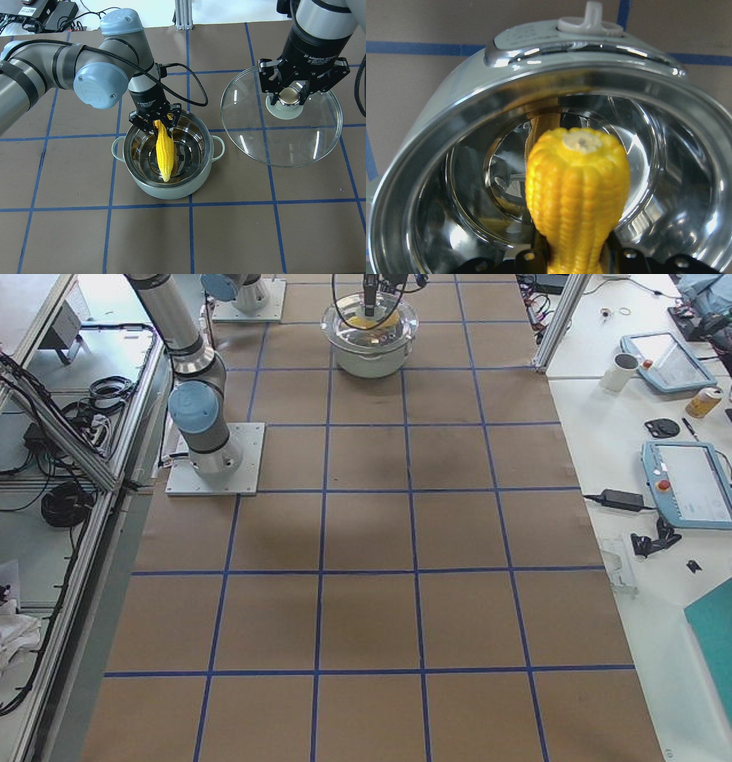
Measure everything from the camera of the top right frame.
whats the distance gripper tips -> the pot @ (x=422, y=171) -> 91 millimeters
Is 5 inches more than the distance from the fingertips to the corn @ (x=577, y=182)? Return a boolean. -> true
